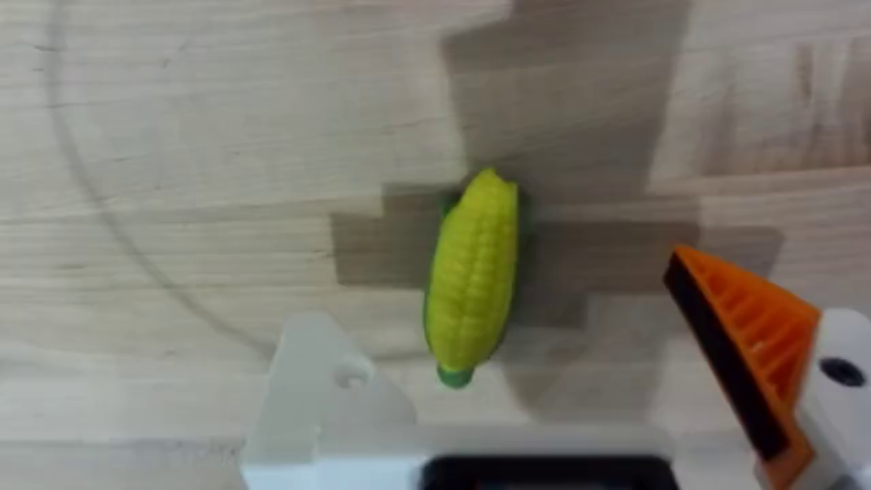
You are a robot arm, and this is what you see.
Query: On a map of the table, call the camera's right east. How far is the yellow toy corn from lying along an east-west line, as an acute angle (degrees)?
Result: Approximately 80 deg
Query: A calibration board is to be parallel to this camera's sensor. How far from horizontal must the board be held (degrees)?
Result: Approximately 27 deg
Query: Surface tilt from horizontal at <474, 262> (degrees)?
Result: Approximately 22 deg
